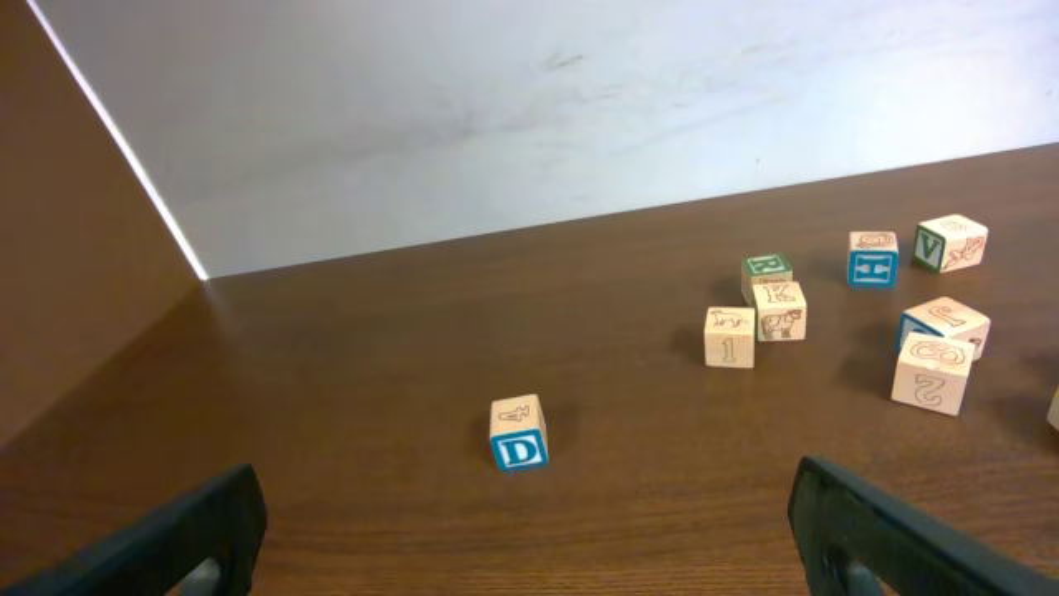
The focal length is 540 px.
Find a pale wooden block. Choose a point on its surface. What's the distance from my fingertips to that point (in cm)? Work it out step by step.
Where the fingertips would meet: at (526, 489), depth ≈ 9.5 cm
Pale wooden block: at (730, 322), depth ≈ 35.0 cm
Forward = object depth - fingertip depth = 35.0 - 9.5 = 25.5 cm
Right of the fingertips ≈ 13.0 cm
Down from the fingertips ≈ -1.9 cm
Straight-line distance = √(forward² + right² + down²) = √(25.5² + 13.0² + (-1.9)²) = 28.7 cm
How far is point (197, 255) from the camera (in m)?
0.701
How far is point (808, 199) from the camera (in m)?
0.542
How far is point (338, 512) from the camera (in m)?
0.323
